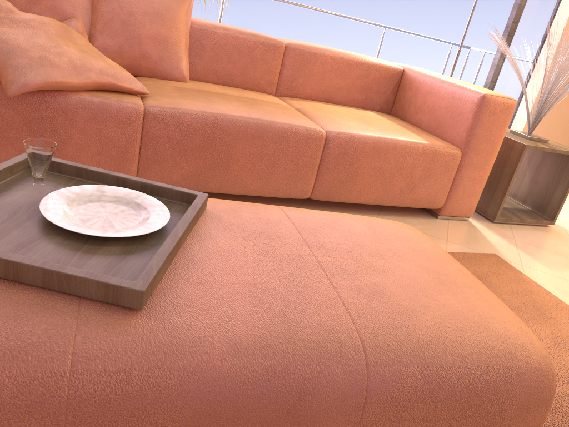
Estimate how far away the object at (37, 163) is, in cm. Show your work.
Endpoints: (31, 138), (42, 184)
Actual span ≈ 10.0 cm
Span in pixels = √((42 − 31)² + (184 − 138)²) = 47 px
Focal length ≈ 490 px
Depth = focal length × actual span / span in pixels = 490 × 10.0 / 47 = 104.3 cm
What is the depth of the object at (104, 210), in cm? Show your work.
Endpoints: (40, 210), (169, 210)
Actual span ≈ 25.3 cm
Span in pixels = 169 − 40 = 129 px
Depth = focal length × actual span / span in pixels = 490 × 25.3 / 129 = 96.1 cm
